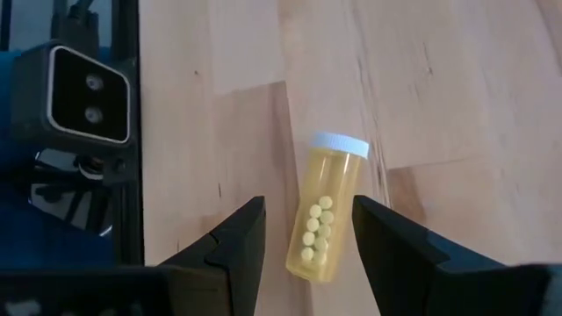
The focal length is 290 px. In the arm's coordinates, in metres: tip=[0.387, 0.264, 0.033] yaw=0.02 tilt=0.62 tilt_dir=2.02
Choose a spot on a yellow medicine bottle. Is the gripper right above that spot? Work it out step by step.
Yellow medicine bottle: pixel (324, 219)
Going straight down, the gripper lands at: (326, 207)
Error right in the image: about -0.001 m
Error up in the image: about -0.006 m
Image right, in the arm's axes = (cos(yaw), sin(yaw)) = (cos(0.02), sin(0.02)) = (1.000, 0.020)
Image up, in the arm's axes = (-sin(yaw), cos(yaw)) = (-0.020, 1.000)
Move = error right * image right + error up * image up = -0.001 * (1.000, 0.020) + (-0.006) * (-0.020, 1.000) = (-0.001, -0.006) m
Target = tip + move = (0.387, 0.264) + (-0.001, -0.006) = (0.386, 0.258) m
Distance to move = sqrt((-0.001)^2 + (-0.006)^2) = 0.006 m
Lined up (within 0.02 m)? 0.006 < 0.02, so yes
